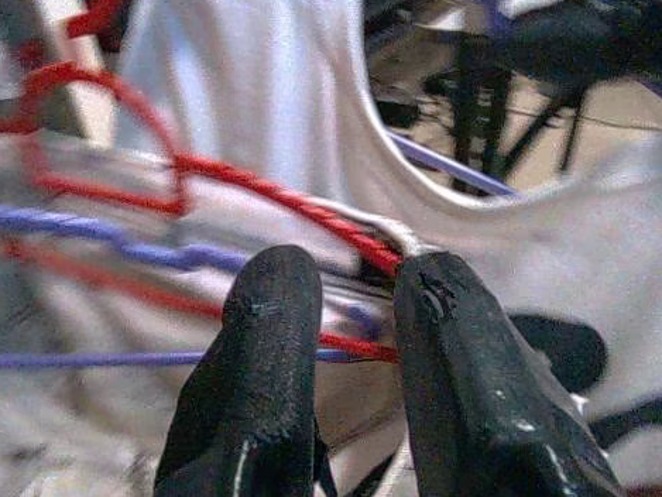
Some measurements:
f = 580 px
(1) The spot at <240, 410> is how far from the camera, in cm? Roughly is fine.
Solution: 6 centimeters.
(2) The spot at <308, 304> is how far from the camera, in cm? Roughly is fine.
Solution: 8 centimeters.
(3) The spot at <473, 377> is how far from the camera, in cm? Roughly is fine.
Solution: 6 centimeters.
